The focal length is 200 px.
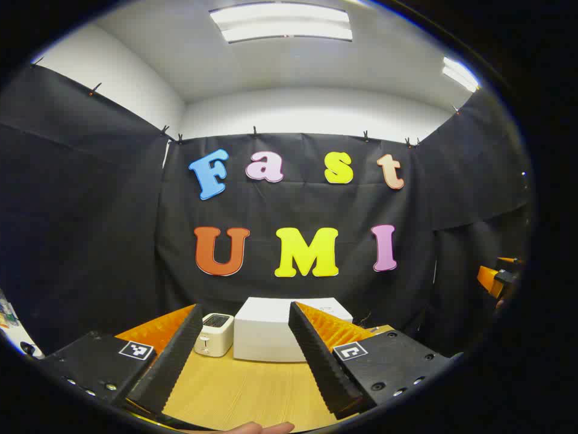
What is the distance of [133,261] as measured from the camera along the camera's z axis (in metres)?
0.67

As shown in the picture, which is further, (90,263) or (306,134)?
(306,134)

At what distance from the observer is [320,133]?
47.18 inches

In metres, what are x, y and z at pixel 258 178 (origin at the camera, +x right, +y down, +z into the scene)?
(-0.170, -0.251, 1.066)

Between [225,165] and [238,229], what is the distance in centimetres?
45.9

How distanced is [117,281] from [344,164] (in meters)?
1.45

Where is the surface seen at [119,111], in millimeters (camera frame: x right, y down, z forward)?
(-869, -683, 557)

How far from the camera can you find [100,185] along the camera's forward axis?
0.53m

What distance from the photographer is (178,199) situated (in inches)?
36.58

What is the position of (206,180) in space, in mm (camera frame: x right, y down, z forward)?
(-471, -245, 1014)

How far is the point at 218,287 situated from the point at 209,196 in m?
0.57

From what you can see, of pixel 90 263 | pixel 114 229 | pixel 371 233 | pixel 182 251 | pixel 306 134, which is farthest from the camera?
pixel 306 134

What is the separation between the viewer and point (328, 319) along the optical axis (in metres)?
0.12

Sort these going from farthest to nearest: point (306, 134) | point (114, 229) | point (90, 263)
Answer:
1. point (306, 134)
2. point (114, 229)
3. point (90, 263)

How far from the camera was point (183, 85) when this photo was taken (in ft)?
4.73

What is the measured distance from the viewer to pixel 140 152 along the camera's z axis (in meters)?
0.76

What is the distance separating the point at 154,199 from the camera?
0.84m

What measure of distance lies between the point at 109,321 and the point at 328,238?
4.034 feet

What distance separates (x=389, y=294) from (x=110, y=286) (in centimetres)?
144.4

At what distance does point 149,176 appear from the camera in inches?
32.21

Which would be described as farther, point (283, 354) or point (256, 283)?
point (256, 283)

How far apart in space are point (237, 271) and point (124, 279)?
0.59 meters
